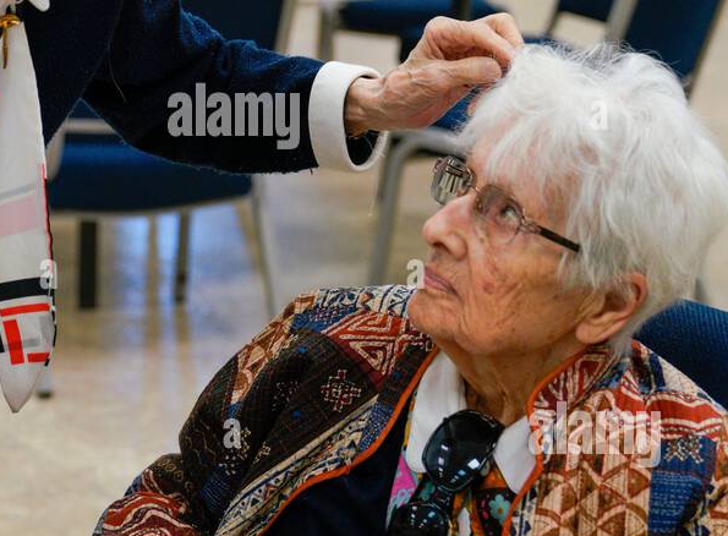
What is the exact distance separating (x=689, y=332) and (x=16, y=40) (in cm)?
78

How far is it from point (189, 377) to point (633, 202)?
2065mm

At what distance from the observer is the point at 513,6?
7592 mm

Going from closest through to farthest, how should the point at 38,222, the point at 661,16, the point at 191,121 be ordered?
the point at 38,222 < the point at 191,121 < the point at 661,16

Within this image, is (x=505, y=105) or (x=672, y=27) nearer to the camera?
(x=505, y=105)

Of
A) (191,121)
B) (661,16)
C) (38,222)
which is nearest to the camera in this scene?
(38,222)

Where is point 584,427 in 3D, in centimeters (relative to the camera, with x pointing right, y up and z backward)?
(21, -15, -163)

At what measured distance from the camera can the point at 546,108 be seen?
5.42ft

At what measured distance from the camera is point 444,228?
170 centimetres

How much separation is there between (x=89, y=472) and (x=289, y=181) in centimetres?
215

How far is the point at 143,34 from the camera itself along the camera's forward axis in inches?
65.1

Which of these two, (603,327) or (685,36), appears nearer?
(603,327)

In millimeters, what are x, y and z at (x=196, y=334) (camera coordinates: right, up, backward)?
(-389, -155, -3807)

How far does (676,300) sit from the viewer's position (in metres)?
1.69

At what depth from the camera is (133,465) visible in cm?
315

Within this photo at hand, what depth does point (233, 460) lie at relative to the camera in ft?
5.86

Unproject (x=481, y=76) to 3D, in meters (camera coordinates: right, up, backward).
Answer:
(0.12, 0.19, -1.67)

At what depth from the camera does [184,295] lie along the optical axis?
13.2 ft

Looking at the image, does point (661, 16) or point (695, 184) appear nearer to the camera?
point (695, 184)

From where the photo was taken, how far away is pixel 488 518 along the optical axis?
1.65 meters

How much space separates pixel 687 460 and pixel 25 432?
1.96 metres

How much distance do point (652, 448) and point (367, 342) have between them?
343 mm

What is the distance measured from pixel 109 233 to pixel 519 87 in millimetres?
2952
